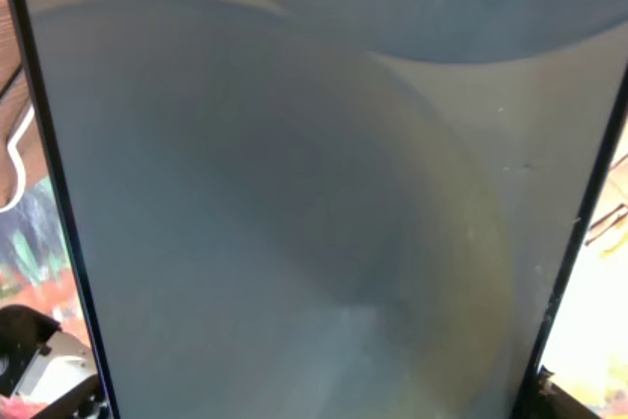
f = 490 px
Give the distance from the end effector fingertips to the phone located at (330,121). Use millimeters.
I'd put it at 57mm.
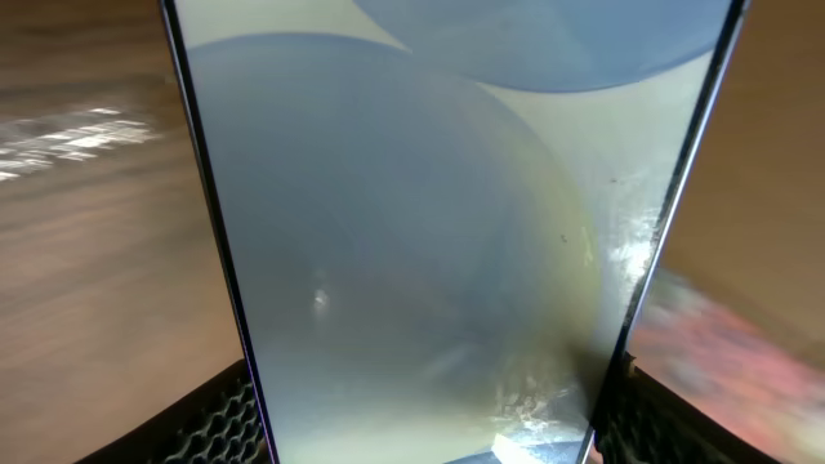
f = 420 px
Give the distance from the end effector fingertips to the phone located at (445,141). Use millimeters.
I'd put it at 57mm.
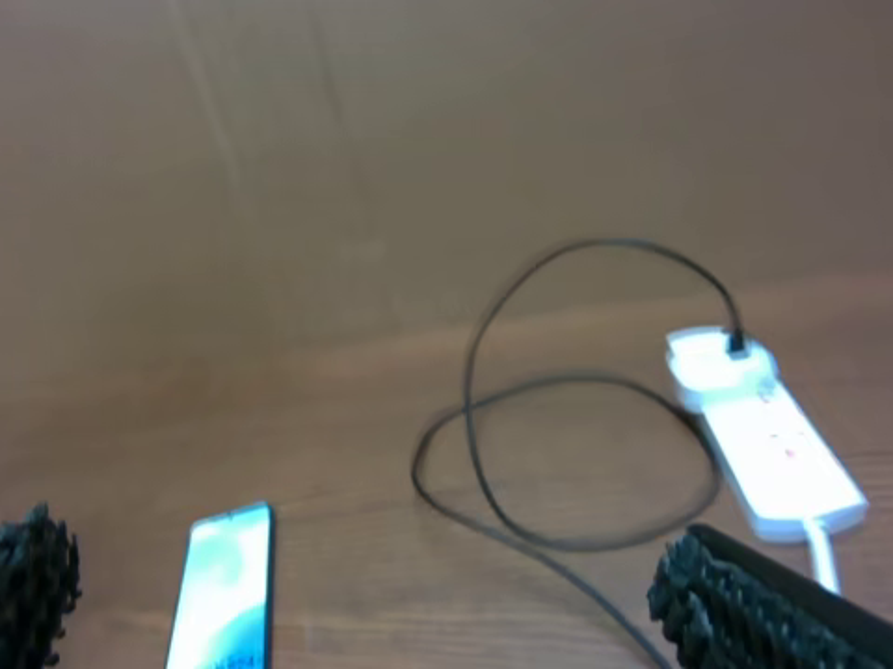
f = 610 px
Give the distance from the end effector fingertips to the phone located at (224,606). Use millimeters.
I'd put it at 407mm.
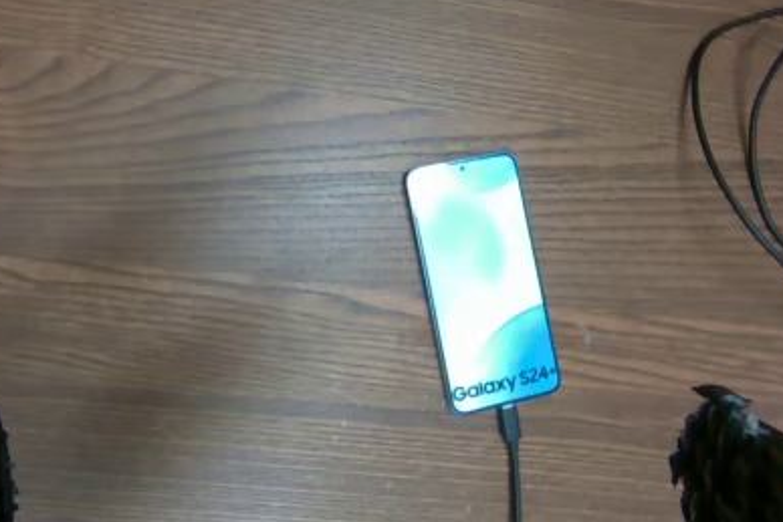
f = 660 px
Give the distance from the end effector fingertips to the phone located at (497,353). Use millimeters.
I'd put it at 343mm.
